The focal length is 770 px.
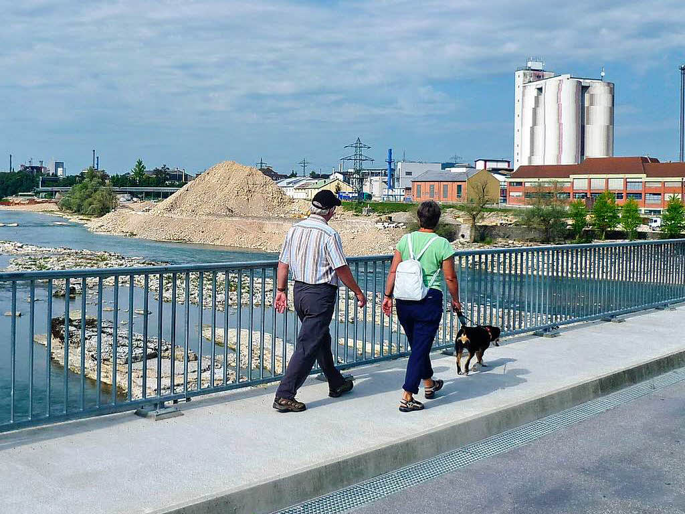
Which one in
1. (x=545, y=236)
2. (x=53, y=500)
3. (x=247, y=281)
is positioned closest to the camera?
(x=53, y=500)

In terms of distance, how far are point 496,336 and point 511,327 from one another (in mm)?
2076

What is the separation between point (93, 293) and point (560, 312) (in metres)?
6.46

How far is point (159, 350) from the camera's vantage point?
6.39 m

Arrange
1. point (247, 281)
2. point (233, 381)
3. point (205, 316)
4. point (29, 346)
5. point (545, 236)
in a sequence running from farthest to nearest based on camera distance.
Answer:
1. point (545, 236)
2. point (205, 316)
3. point (247, 281)
4. point (233, 381)
5. point (29, 346)

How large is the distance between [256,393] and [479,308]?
11.8ft

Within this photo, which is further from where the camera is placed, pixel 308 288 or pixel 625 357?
pixel 625 357

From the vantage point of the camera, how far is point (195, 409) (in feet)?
21.3

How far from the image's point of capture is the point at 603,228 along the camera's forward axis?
77.6 metres

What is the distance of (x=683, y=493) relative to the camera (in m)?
5.13

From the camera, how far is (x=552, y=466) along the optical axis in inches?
224

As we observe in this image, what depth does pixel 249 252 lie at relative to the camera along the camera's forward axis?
2680 inches

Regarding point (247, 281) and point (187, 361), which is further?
point (247, 281)

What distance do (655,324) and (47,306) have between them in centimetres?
920

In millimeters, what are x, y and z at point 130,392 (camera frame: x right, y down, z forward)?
(-1694, 1080, 6129)

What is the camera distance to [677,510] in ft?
15.8

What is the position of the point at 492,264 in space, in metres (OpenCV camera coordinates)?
(1.89, 0.10, 9.72)

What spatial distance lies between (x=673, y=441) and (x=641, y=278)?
22.8ft

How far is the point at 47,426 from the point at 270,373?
2.27 meters

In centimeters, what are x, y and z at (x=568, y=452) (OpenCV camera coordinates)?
(178, 154, 604)

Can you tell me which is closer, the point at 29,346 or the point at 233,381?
the point at 29,346

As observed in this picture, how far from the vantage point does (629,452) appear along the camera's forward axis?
6.05 meters

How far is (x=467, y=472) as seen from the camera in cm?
556
